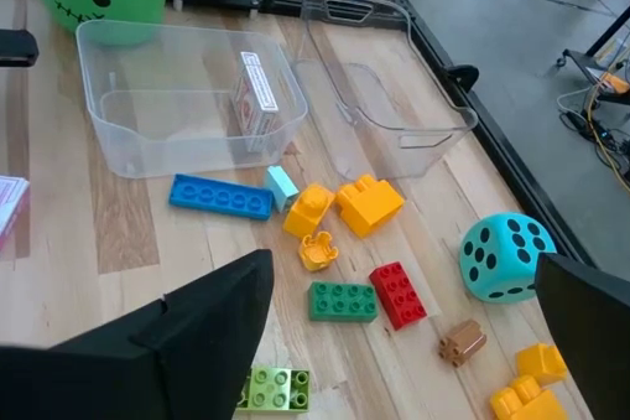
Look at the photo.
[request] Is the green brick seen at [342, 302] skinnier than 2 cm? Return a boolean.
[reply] False
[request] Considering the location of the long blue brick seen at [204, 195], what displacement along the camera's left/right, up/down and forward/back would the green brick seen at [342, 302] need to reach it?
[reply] Left: 13.9 cm; up: 10.3 cm; forward: 1.7 cm.
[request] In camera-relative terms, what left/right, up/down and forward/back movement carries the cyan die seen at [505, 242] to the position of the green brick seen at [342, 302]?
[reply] Left: 17.3 cm; down: 5.3 cm; back: 5.0 cm.
